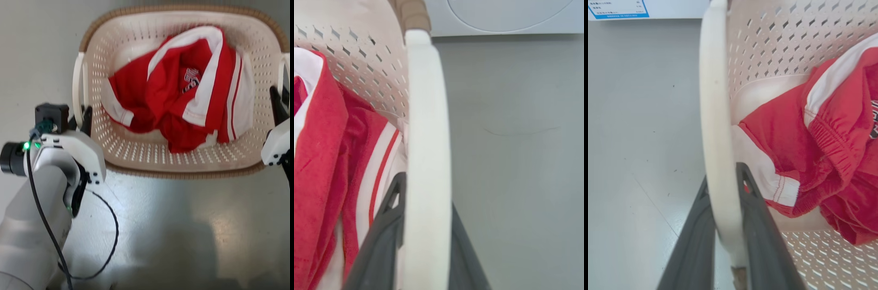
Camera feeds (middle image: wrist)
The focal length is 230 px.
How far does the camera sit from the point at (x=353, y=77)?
185 mm
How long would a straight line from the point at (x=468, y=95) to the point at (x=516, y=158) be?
84 mm
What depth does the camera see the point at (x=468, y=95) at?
256 mm
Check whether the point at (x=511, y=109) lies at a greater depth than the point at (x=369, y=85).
Yes
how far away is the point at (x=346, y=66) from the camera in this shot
177 mm
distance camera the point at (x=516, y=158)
232 mm
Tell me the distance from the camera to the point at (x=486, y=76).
257 mm
